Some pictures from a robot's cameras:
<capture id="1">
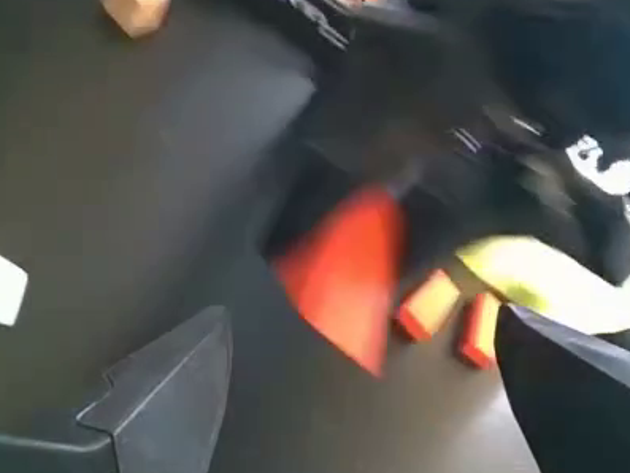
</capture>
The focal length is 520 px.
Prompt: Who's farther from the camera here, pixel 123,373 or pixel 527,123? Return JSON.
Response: {"answer": "pixel 527,123"}

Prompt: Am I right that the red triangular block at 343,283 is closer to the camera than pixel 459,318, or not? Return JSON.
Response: {"answer": true}

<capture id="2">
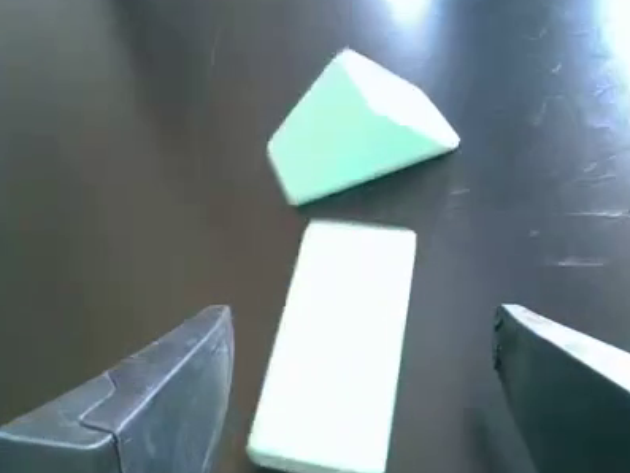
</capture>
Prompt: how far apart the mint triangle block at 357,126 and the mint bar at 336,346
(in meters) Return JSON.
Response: {"answer_m": 0.069}

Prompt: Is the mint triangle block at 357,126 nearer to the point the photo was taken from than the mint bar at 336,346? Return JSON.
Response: {"answer": false}

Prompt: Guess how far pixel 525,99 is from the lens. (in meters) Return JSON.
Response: {"answer_m": 0.186}

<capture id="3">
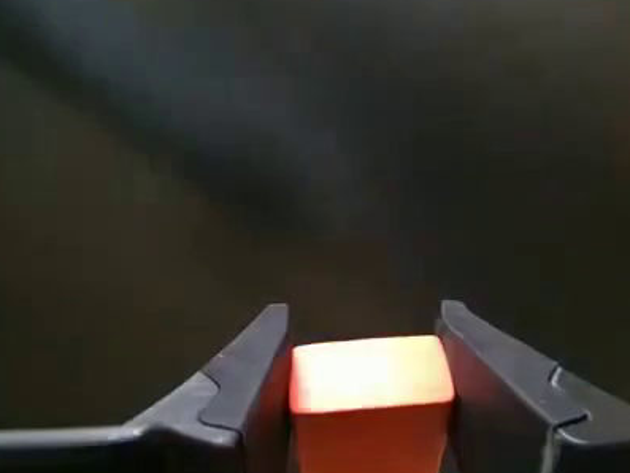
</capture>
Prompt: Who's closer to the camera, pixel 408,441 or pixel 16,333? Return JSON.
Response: {"answer": "pixel 408,441"}

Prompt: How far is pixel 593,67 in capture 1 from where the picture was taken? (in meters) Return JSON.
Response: {"answer_m": 0.134}

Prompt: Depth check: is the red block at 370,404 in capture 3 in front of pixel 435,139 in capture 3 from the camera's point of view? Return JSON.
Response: {"answer": true}

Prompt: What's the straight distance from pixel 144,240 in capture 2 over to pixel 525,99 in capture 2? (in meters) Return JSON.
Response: {"answer_m": 0.143}

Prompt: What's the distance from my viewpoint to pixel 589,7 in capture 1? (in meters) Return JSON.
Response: {"answer_m": 0.128}

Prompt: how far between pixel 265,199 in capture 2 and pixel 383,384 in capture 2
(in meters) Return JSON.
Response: {"answer_m": 0.078}

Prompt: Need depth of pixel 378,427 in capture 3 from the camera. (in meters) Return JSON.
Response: {"answer_m": 0.094}

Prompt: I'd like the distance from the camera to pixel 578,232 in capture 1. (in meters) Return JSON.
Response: {"answer_m": 0.172}

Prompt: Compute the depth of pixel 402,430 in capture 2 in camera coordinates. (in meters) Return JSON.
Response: {"answer_m": 0.126}

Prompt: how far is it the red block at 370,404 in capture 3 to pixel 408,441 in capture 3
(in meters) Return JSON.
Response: {"answer_m": 0.015}

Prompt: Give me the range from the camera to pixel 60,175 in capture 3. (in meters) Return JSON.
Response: {"answer_m": 0.446}

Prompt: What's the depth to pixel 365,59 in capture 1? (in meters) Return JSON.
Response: {"answer_m": 0.141}

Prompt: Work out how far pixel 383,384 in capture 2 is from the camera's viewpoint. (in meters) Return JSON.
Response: {"answer_m": 0.119}

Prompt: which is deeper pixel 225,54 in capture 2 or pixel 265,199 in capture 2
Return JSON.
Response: {"answer": "pixel 225,54 in capture 2"}

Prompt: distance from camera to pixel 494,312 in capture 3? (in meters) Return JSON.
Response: {"answer_m": 0.319}

